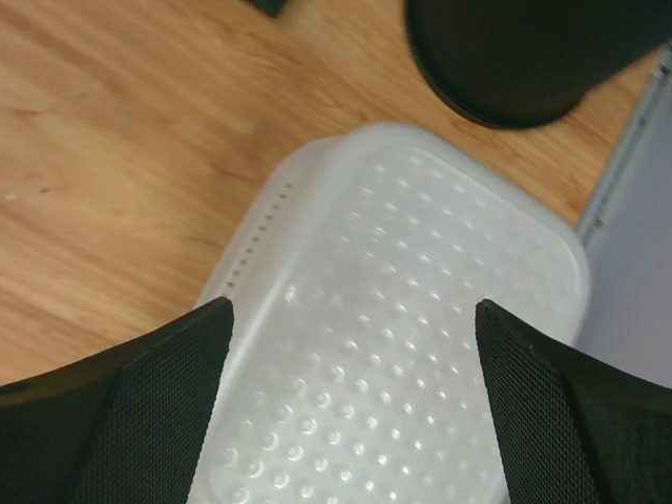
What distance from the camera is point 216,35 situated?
16.77 inches

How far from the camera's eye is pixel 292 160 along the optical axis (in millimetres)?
433

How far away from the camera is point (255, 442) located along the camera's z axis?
279mm

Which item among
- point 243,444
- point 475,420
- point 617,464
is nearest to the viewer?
point 617,464

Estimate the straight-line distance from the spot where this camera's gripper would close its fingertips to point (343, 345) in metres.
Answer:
0.147

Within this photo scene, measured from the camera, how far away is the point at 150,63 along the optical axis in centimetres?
41.6

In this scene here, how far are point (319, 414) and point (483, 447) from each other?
0.387ft

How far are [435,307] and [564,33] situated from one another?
22.2 centimetres

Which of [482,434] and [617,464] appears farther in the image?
[482,434]

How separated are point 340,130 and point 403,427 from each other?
0.281 meters

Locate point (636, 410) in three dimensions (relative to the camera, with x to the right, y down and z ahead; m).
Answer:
(0.040, 0.021, 0.057)

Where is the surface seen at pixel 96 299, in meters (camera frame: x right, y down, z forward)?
(-0.206, 0.041, 0.405)

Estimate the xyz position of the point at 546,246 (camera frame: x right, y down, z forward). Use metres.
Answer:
(0.152, -0.004, 0.313)

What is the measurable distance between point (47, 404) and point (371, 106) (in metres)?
0.423

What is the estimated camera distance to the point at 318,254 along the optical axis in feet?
0.939

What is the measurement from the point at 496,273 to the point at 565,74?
18.7 centimetres

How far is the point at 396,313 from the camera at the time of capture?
0.295 meters

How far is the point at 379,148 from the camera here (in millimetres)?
297

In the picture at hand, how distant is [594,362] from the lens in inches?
3.48

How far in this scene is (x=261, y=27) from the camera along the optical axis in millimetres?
433

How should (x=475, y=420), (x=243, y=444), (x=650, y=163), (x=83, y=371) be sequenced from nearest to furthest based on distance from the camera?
(x=83, y=371) → (x=243, y=444) → (x=475, y=420) → (x=650, y=163)

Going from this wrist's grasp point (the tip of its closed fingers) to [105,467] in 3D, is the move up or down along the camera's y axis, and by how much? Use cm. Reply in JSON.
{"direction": "down", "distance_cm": 2.0}

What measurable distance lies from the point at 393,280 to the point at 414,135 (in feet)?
0.324

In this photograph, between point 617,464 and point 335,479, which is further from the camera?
point 335,479

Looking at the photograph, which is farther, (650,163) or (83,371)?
(650,163)

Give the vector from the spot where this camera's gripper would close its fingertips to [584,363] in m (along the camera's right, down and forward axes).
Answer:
(0.044, 0.004, -0.062)

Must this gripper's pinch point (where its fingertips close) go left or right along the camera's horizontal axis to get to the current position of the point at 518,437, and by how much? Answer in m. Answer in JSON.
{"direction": "right", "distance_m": 0.037}
